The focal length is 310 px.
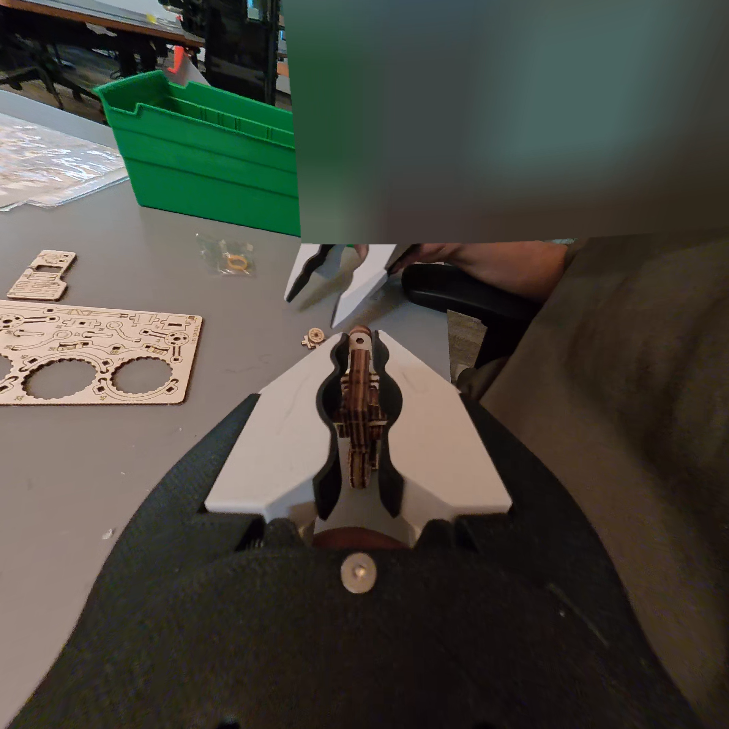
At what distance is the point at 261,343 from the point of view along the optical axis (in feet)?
0.845

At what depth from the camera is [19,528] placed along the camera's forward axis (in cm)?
13.7

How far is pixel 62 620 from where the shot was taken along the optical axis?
0.122 metres

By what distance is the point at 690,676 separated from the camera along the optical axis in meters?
0.138

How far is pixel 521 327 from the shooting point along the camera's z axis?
14.73 inches

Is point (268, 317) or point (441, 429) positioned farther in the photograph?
point (268, 317)

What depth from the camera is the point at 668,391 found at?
0.178m

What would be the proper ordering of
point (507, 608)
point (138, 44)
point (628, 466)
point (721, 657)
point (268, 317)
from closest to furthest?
point (507, 608), point (721, 657), point (628, 466), point (268, 317), point (138, 44)

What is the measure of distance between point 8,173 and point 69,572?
0.433m

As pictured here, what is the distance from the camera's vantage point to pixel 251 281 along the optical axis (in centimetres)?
31.3

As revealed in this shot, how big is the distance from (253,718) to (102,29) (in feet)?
9.708

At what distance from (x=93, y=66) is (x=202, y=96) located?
474.4 centimetres

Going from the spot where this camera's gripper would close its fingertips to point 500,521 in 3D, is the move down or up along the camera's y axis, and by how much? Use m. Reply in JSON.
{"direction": "down", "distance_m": 0.046}

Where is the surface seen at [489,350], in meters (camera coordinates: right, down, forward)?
(0.172, -0.020, 0.422)

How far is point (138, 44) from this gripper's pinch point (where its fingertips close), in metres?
2.995

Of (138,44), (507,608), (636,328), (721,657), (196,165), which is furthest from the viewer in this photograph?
(138,44)

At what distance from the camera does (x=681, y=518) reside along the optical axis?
15.8cm

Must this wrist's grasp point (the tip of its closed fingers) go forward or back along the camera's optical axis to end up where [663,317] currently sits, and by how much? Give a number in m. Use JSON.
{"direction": "forward", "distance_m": 0.042}

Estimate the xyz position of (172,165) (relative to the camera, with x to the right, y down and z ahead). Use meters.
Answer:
(-0.208, -0.215, 0.331)

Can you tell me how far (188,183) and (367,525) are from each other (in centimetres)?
39.8

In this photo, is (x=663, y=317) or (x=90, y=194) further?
(x=90, y=194)

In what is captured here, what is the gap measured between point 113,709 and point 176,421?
0.176m

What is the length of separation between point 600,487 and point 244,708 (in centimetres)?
22.2

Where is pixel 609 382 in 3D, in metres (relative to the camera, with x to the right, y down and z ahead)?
(0.170, 0.012, 0.212)

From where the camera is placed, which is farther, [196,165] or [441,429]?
[196,165]

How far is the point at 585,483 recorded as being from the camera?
0.194m

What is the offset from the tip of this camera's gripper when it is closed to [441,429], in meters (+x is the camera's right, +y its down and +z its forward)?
(0.021, 0.032, -0.070)
